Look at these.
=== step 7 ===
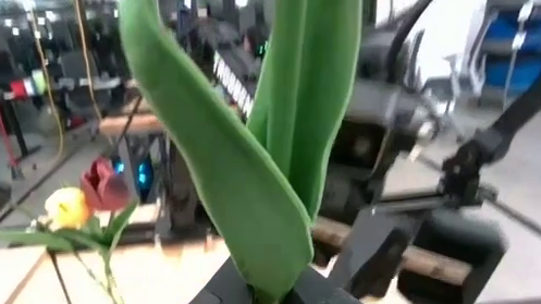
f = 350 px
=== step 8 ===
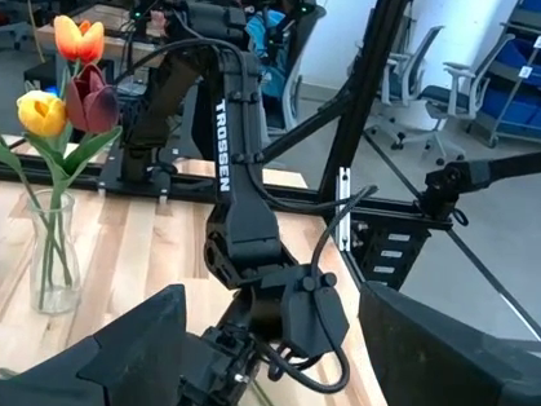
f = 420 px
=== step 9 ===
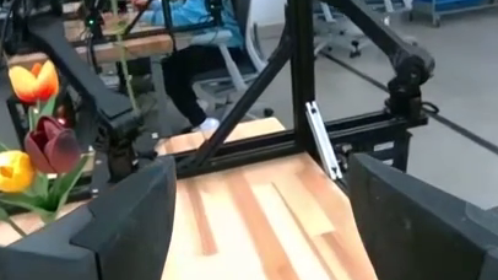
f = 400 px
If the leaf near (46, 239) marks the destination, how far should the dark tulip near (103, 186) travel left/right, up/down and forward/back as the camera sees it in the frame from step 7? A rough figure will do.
Left 9 cm, down 5 cm, forward 8 cm.

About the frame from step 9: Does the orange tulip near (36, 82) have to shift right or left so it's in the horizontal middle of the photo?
Right.

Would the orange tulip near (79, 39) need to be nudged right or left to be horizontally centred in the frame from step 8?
Right.

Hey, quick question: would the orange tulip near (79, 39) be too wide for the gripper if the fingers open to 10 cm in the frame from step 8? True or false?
False.

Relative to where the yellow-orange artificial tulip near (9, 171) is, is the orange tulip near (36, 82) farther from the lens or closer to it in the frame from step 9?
Farther.

